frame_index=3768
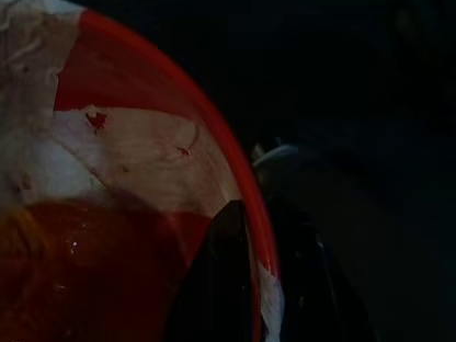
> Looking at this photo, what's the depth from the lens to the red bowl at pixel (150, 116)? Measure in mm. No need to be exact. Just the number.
126
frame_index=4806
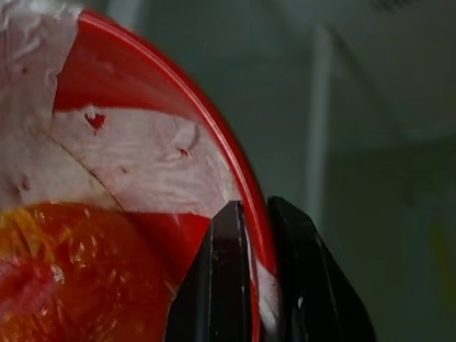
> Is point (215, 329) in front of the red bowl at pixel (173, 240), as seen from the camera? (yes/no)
Yes
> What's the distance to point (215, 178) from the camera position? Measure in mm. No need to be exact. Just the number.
120
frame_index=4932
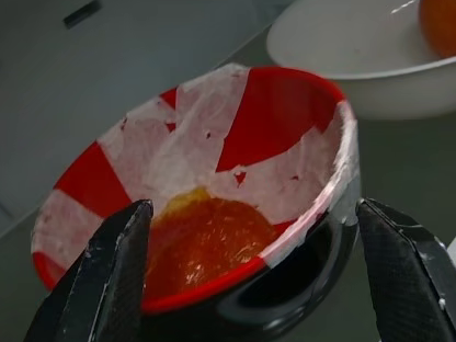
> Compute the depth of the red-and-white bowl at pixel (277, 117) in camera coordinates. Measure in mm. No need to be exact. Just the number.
214
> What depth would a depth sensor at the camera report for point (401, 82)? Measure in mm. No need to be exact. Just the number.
212
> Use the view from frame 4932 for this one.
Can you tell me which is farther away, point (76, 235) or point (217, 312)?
point (76, 235)
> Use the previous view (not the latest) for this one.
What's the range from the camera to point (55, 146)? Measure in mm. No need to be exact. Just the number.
139
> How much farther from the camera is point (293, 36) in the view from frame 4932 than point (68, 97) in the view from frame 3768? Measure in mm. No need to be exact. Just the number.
184
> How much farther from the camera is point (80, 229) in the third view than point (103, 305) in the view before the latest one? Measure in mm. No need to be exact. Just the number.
83
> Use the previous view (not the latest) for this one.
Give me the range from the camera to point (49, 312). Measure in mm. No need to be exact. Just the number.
113
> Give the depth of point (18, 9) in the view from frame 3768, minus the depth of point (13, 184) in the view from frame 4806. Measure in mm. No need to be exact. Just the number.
-64
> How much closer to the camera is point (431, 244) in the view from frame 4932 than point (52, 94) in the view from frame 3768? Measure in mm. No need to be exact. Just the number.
41
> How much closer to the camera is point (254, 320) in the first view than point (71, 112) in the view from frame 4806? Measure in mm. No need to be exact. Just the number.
58
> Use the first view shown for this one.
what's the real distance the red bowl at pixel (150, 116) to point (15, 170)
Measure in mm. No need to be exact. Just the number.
50
